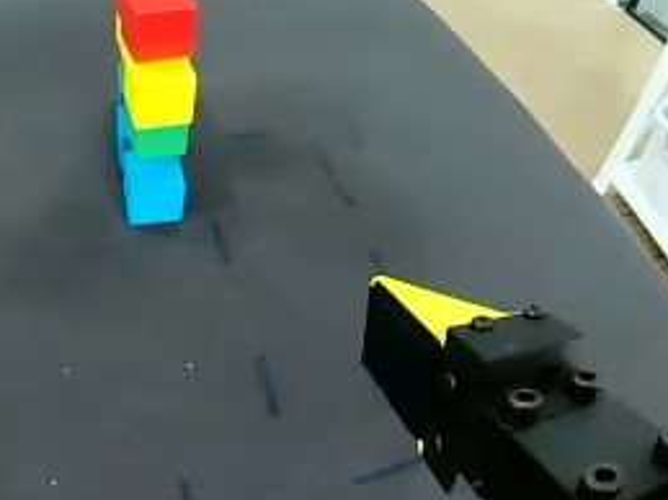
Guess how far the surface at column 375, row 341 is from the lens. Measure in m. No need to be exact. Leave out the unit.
0.11
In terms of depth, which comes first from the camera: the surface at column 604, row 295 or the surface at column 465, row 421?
surface at column 465, row 421
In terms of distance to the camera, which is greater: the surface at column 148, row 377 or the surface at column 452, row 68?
surface at column 452, row 68
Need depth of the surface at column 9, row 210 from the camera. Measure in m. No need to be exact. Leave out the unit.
0.27
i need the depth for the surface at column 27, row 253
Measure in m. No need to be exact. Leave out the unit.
0.26
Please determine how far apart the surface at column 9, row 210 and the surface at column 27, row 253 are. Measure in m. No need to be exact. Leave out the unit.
0.04
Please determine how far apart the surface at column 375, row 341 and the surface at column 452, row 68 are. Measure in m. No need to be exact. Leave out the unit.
0.42
